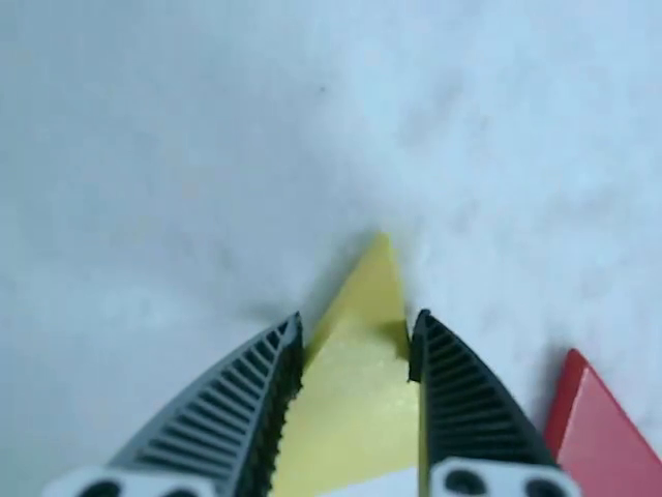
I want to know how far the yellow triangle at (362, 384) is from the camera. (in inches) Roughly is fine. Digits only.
5
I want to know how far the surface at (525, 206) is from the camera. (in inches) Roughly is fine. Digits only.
5
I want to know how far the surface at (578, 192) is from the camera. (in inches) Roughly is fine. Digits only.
5
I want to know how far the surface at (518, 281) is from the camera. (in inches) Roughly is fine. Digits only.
5
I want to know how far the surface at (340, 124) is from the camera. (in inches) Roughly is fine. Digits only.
4
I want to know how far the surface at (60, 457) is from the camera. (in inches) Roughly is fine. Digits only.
5
